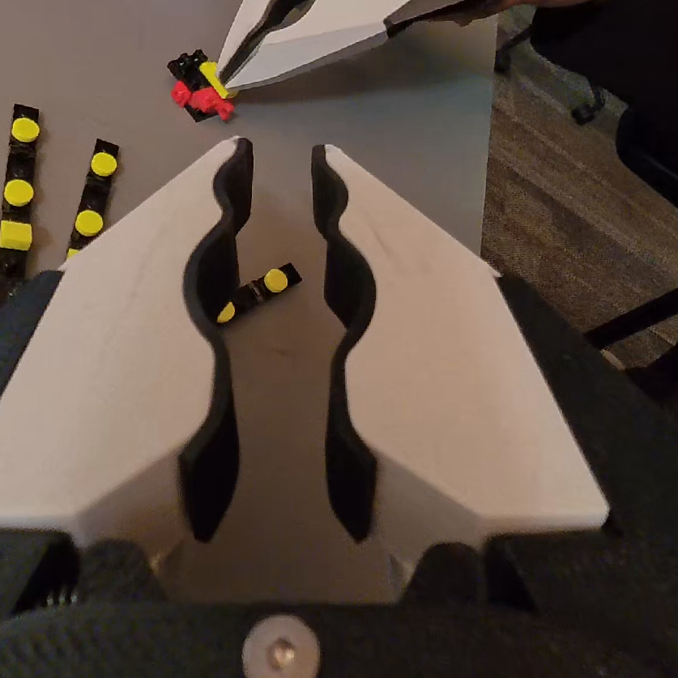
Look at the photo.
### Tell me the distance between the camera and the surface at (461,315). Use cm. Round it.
9 cm

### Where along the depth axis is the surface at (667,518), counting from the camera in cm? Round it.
7 cm

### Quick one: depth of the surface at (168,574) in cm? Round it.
17 cm

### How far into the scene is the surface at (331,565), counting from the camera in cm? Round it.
21 cm

